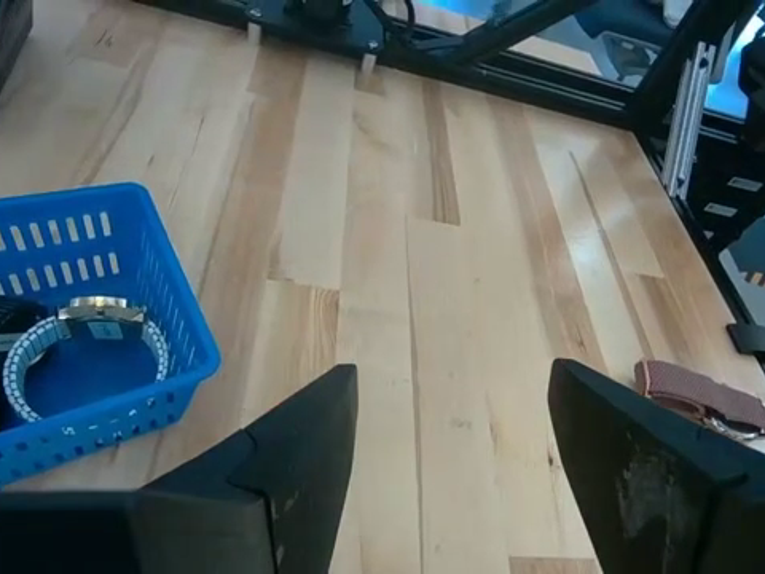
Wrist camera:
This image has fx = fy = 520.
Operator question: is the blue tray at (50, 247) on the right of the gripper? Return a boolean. False
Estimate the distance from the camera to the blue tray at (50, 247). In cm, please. 24 cm
